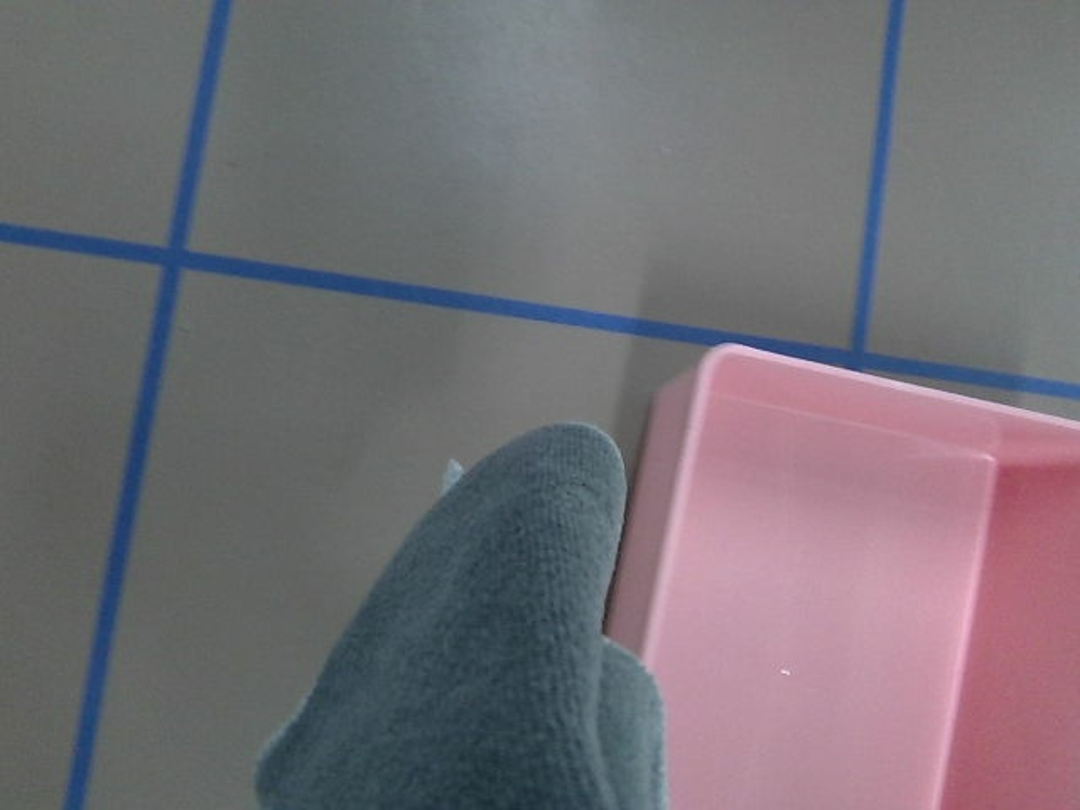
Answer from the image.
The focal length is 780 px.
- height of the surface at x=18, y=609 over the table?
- 0.0 cm
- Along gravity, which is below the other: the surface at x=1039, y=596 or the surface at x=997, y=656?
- The surface at x=997, y=656
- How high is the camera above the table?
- 44.9 cm
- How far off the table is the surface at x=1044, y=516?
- 4.1 cm
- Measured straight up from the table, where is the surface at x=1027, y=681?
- 4.8 cm
